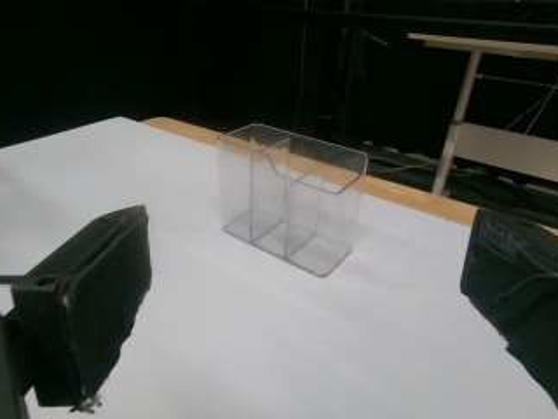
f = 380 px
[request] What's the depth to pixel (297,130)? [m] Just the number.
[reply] 1.699
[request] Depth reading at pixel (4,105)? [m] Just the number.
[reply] 1.062
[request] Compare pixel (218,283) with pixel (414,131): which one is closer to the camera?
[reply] pixel (218,283)
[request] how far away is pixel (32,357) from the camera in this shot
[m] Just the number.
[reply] 0.062
